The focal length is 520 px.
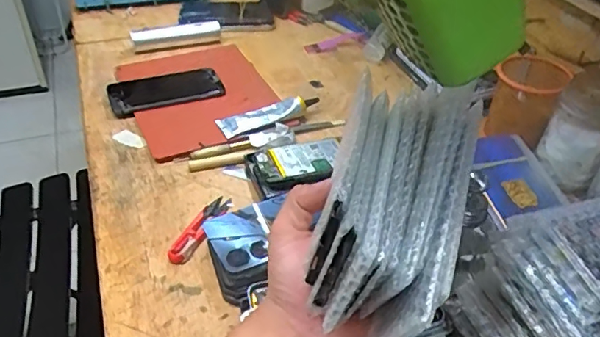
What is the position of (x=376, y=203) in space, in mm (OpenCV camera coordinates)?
(45, 21, 310)

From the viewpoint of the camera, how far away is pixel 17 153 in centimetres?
156.5

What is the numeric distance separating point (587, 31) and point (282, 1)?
527 millimetres

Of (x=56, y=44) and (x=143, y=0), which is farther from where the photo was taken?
(x=56, y=44)

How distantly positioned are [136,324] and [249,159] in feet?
0.791

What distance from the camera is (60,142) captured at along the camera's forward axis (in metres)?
1.610

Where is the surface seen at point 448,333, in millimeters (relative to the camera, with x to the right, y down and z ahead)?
(128, 143, 449)

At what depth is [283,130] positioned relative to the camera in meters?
0.648

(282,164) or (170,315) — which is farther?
(282,164)

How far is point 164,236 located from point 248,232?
0.092 m

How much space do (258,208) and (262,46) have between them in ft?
1.314

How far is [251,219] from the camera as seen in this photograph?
0.522 meters

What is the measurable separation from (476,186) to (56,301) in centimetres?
92.0

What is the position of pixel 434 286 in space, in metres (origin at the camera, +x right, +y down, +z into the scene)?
(0.075, 0.066, 0.289)

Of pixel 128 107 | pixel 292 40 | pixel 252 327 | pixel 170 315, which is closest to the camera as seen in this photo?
pixel 252 327

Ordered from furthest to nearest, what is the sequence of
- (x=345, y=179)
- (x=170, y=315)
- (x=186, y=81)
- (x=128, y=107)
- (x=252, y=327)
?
(x=186, y=81) → (x=128, y=107) → (x=170, y=315) → (x=252, y=327) → (x=345, y=179)

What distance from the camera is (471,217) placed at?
1.461ft

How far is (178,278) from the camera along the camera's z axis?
0.495 m

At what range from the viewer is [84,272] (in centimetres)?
102.3

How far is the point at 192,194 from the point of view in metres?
0.583

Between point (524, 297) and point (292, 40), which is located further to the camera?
point (292, 40)

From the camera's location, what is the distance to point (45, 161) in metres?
1.595

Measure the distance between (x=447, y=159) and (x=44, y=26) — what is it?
2.137 meters
